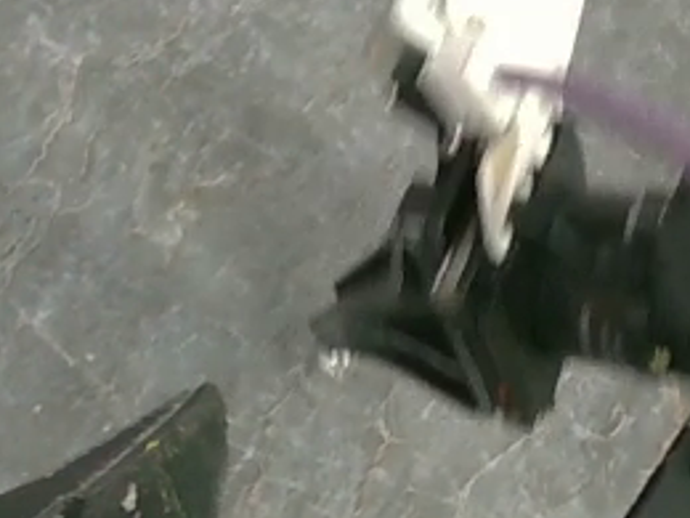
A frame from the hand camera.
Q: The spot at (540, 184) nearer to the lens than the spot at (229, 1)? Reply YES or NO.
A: YES
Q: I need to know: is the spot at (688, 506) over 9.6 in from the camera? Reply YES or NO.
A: YES
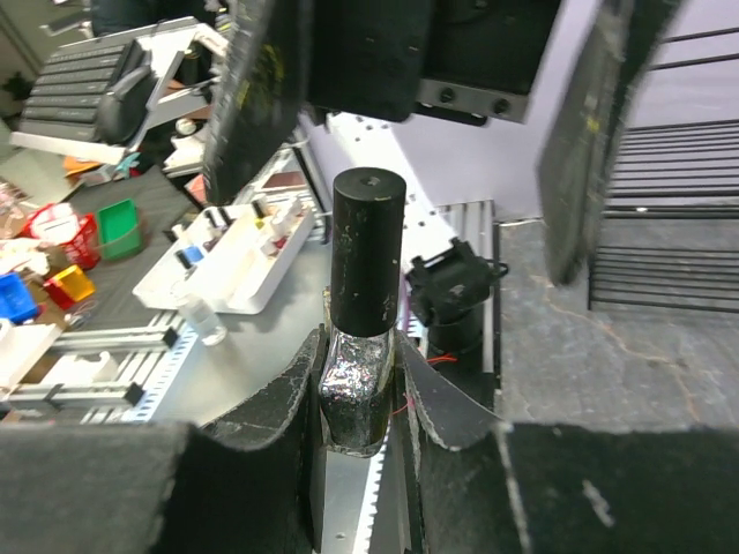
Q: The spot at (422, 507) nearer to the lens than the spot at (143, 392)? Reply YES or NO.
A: YES
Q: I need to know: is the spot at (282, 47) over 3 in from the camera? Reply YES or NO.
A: YES
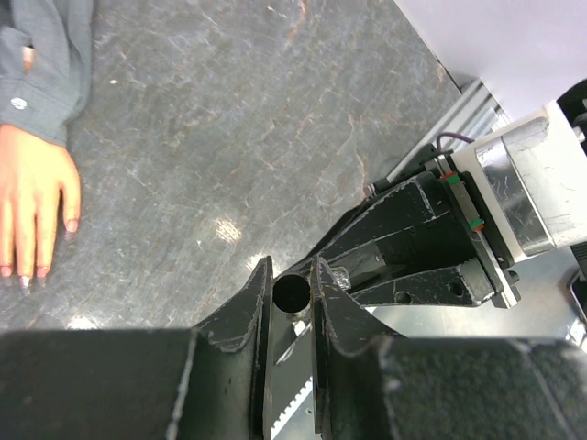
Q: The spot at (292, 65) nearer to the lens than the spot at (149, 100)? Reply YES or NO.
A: NO
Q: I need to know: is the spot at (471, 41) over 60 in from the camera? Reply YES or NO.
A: NO
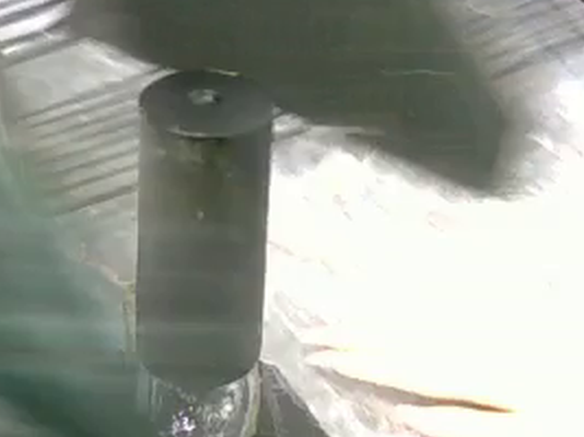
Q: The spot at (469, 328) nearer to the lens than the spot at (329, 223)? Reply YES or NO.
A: YES
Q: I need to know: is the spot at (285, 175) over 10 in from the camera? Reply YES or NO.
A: YES
